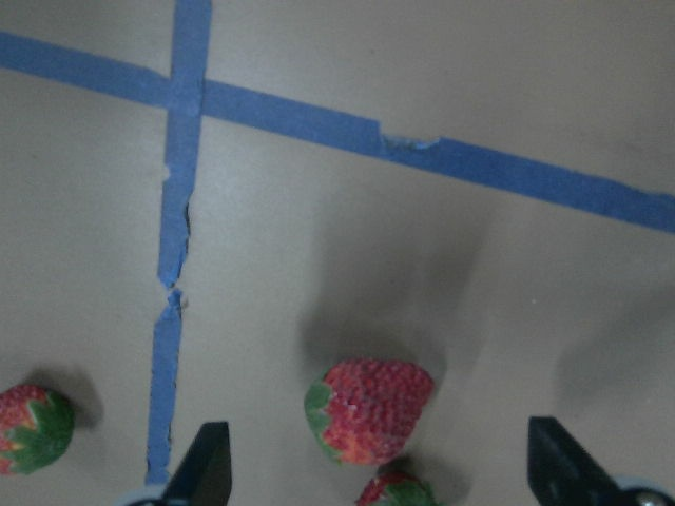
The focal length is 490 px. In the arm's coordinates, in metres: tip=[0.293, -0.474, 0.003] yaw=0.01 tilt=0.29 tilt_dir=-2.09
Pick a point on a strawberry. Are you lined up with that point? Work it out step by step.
Strawberry: pixel (364, 406)
Where the gripper would land: (376, 430)
Offset right in the image ~ -0.002 m
Offset up in the image ~ 0.022 m
Image right, in the arm's axes = (cos(yaw), sin(yaw)) = (cos(0.01), sin(0.01)) = (1.000, 0.010)
Image up, in the arm's axes = (-sin(yaw), cos(yaw)) = (-0.010, 1.000)
Move = offset right * image right + offset up * image up = -0.002 * (1.000, 0.010) + 0.022 * (-0.010, 1.000) = (-0.002, 0.022) m
New position = tip + move = (0.293, -0.474) + (-0.002, 0.022) = (0.291, -0.452) m
Length of the move = sqrt((-0.002)**2 + 0.022**2) = 0.022 m
Lined up (within 0.02 m)? 0.022 >= 0.02, so no
